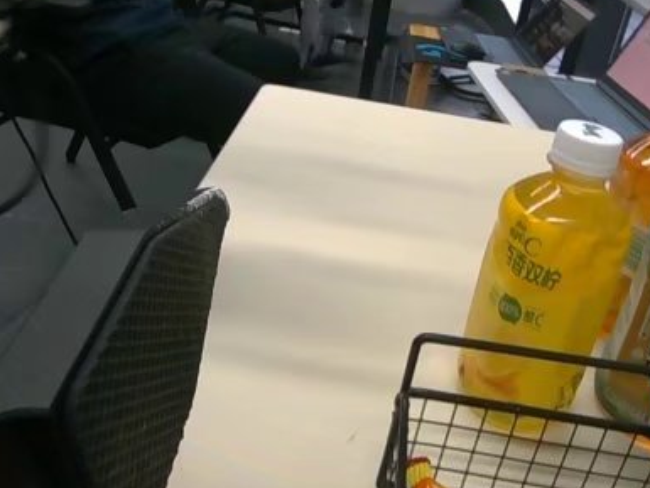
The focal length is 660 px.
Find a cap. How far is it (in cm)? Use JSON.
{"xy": [586, 147], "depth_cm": 29.7}
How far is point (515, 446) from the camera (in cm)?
32.0
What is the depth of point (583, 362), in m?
0.284
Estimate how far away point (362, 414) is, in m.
0.324
